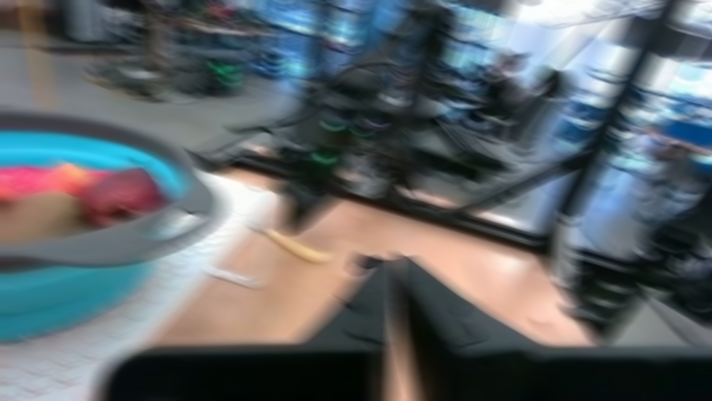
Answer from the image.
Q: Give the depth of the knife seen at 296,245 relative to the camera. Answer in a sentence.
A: The knife seen at 296,245 appears at a camera distance of 57.2 centimetres.
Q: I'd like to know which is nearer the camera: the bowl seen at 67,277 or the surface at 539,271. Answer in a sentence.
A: Between the bowl seen at 67,277 and the surface at 539,271, the one that comes first in depth is the bowl seen at 67,277.
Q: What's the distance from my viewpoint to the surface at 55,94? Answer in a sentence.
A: The surface at 55,94 has a depth from the camera of 343.4 centimetres.
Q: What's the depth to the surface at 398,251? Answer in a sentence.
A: The depth of the surface at 398,251 is 65.0 centimetres.
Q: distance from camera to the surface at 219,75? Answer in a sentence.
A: The distance between the lens and the surface at 219,75 is 474.3 centimetres.
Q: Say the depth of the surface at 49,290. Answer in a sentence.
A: In camera coordinates, the surface at 49,290 has a depth of 17.0 centimetres.
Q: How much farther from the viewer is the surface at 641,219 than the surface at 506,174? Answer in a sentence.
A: The distance from the camera to the surface at 641,219 exceeds that to the surface at 506,174 by 251.8 centimetres.
